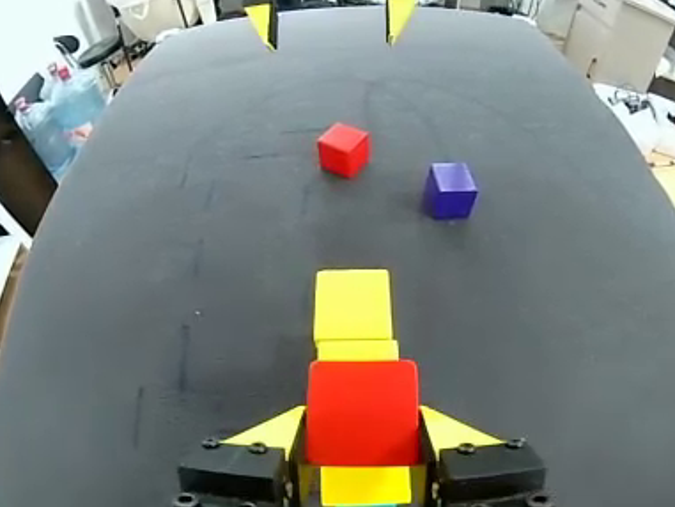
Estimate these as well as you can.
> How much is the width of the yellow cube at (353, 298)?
2.9 centimeters.
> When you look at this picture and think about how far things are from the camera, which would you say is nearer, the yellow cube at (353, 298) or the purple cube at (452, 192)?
The yellow cube.
